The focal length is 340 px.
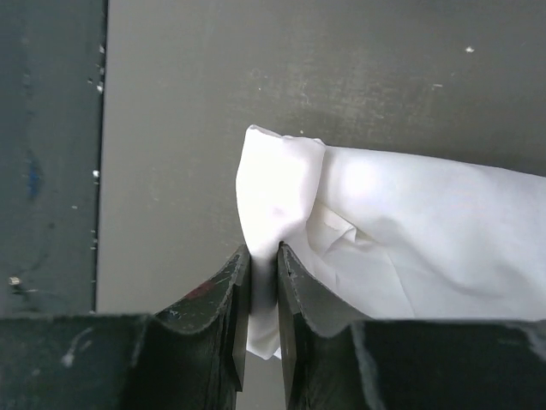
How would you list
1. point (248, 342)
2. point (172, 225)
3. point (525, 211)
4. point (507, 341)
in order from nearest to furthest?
point (507, 341)
point (525, 211)
point (248, 342)
point (172, 225)

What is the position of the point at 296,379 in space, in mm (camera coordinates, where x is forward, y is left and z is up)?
(72, -5, -38)

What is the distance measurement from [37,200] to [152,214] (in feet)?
0.345

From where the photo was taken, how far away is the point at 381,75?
0.140 metres

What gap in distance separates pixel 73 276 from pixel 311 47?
22.2 cm

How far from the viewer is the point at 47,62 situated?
0.706 ft

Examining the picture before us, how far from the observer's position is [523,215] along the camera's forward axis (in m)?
0.113

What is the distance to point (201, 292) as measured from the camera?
9.2cm

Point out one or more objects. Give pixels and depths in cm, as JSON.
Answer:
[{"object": "white cloth", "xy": [411, 222], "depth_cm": 12.6}]

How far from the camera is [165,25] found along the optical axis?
0.591 feet

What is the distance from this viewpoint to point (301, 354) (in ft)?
0.203

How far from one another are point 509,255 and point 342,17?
11.4cm

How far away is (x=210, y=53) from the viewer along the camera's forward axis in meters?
0.172

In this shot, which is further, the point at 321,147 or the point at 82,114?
the point at 82,114

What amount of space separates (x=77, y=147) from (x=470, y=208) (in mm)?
225

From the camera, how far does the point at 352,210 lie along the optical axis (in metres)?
0.136

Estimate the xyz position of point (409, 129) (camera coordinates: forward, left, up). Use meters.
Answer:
(0.139, -0.057, 0.031)

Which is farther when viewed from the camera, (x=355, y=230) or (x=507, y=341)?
(x=355, y=230)
